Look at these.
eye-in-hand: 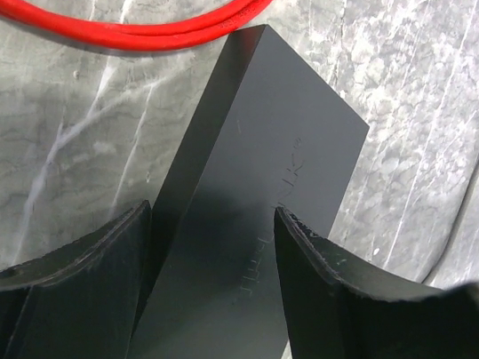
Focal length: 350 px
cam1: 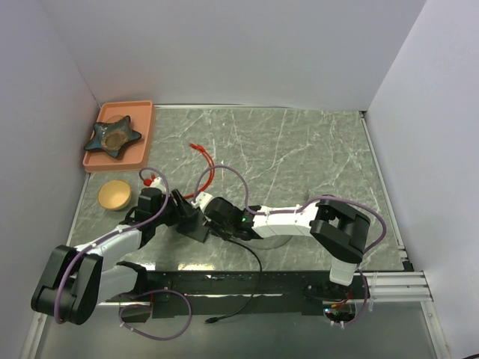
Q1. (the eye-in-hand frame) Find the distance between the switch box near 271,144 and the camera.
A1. Around 16.0cm.

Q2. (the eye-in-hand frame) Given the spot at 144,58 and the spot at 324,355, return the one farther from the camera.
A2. The spot at 144,58.

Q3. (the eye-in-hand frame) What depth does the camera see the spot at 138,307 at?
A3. Around 13.5cm.

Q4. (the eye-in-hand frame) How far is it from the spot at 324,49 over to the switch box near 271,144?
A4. Around 8.7cm.

